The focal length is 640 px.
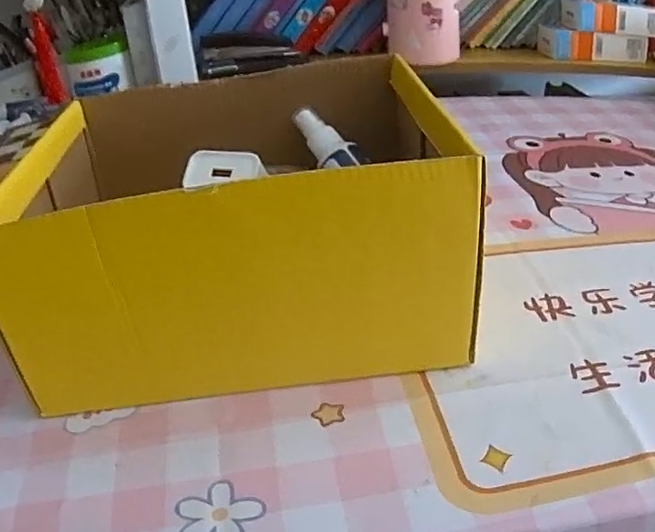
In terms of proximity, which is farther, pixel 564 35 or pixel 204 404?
pixel 564 35

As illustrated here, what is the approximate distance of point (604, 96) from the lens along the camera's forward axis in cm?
84.6

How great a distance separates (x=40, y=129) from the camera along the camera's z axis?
64.4 centimetres

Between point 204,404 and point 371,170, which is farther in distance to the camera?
point 204,404

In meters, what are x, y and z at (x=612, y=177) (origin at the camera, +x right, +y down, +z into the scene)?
(0.250, -0.088, 0.534)

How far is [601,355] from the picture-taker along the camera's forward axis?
32.8cm

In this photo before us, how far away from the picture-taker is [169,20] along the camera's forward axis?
66.6cm

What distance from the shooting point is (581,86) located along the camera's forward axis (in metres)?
0.867

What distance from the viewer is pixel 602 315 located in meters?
0.360

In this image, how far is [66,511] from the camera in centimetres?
26.4

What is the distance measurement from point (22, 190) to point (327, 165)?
0.194 meters

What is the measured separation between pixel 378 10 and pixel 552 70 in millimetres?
225

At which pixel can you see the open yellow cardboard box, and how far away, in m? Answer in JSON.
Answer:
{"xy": [243, 278], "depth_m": 0.285}

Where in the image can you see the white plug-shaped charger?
[222,167]

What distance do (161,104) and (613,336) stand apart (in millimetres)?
337

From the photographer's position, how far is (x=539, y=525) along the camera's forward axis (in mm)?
240

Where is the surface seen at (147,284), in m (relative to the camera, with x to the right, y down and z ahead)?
(-0.081, 0.007, 0.283)

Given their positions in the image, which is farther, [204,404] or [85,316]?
[204,404]

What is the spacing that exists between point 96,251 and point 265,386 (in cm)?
11.0
